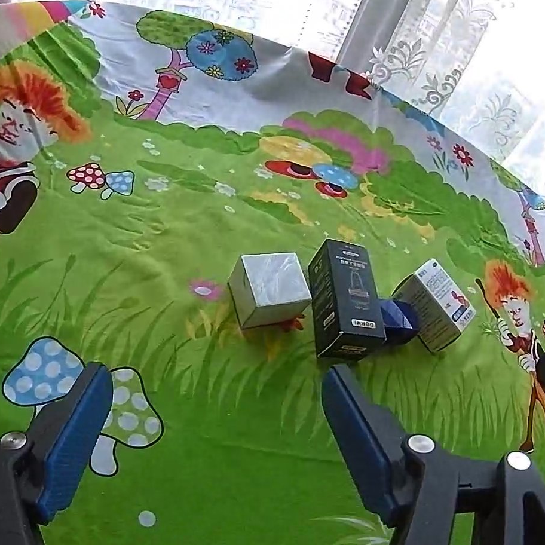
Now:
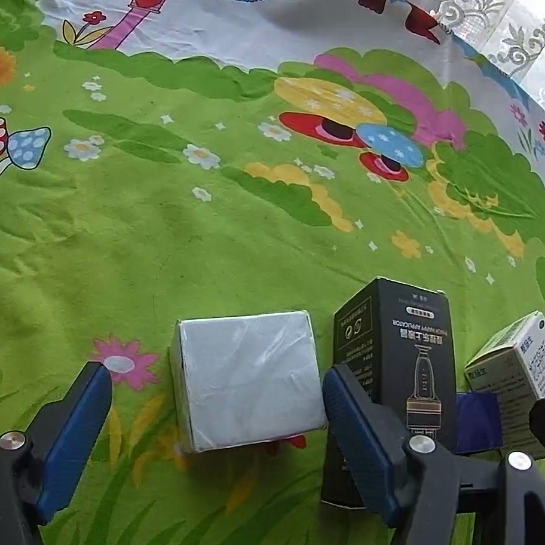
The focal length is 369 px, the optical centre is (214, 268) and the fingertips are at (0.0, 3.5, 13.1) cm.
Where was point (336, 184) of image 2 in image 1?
[302, 202]
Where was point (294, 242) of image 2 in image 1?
[282, 232]
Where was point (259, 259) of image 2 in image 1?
[265, 239]
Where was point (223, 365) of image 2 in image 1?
[262, 274]
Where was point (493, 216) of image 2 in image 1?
[410, 214]
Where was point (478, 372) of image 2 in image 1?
[399, 296]
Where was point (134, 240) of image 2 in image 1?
[199, 231]
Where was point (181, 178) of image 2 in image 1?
[217, 200]
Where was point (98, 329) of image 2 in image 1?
[189, 275]
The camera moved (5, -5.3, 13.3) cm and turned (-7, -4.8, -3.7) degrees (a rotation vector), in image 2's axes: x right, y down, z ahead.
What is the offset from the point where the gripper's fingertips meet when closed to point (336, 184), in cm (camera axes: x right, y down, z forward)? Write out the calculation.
In image 1: (302, 202)
Lens distortion: small
With the camera's turn undone = (302, 202) rotated by (7, 4.8, 3.7) degrees = (344, 159)
Shift in y = 159 − 184 = -25 px
Pixels from centre = 159 − 268 = -109 px
Depth = (focal length × move down − pixels from centre × move ahead) / shift = (369 × (-5.3) − (-109) × 13.3) / (-25) = (-1955.7 − (-1449.7)) / (-25) = -506 / (-25) = 20.2 cm
Right of the camera ≈ 7.0 cm
Down from the camera ≈ -4.9 cm
Offset = (right, down, depth) − fingertips = (7.0, -4.9, 20.2) − (0.0, 3.5, 13.1) = (7.0, -8.4, 7.1) cm
Between the fingers? no
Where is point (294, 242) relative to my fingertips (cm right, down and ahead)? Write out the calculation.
In image 1: (282, 232)
Lens distortion: small
With the camera's turn undone = (282, 232) rotated by (7, 4.8, 3.7) degrees = (320, 190)
Shift in y = 190 − 242 = -52 px
Pixels from centre = 190 − 268 = -78 px
Depth = (focal length × move down − pixels from centre × move ahead) / shift = (369 × (-5.3) − (-78) × 13.3) / (-52) = (-1955.7 − (-1037.4)) / (-52) = -918.3 / (-52) = 17.7 cm
Right of the camera = (x − centre x) × depth / focal length = (294 − 214) × 17.7 / 369 = 3.8 cm
Down from the camera = (y − centre y) × depth / focal length = (242 − 268) × 17.7 / 369 = -1.2 cm
Offset = (right, down, depth) − fingertips = (3.8, -1.2, 17.7) − (0.0, 3.5, 13.1) = (3.8, -4.7, 4.6) cm
Between the fingers? no
